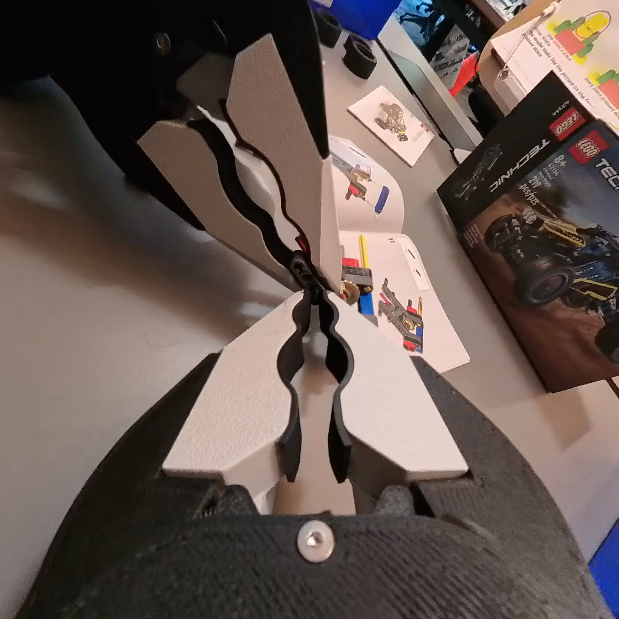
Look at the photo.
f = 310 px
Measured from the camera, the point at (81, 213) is 171 mm away.
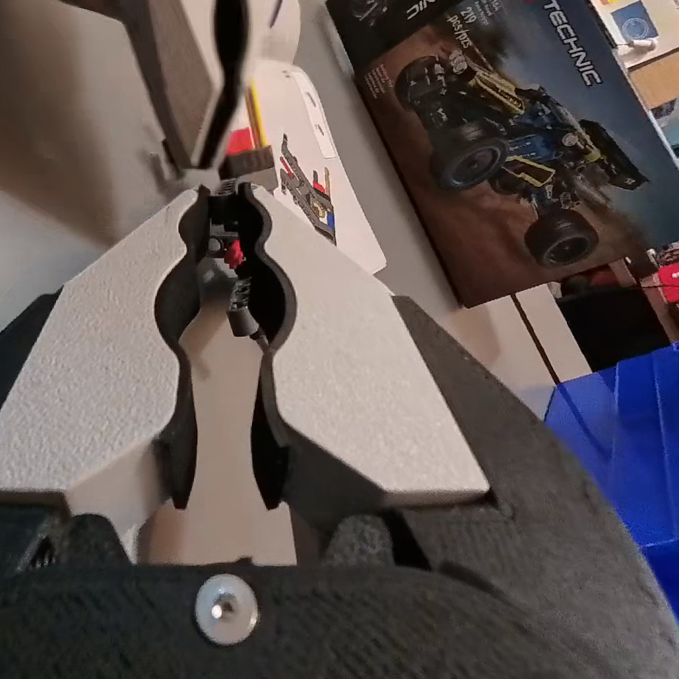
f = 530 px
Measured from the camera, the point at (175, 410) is 73 mm away.
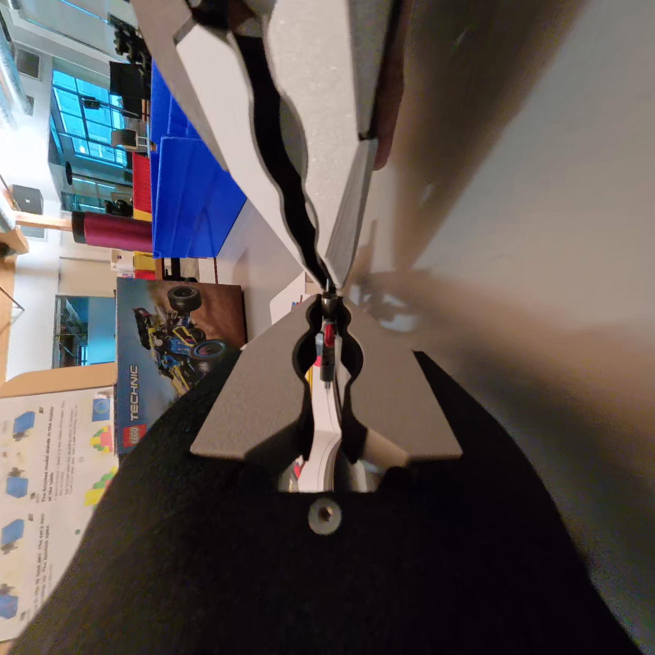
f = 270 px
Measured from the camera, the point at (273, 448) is 67 mm away.
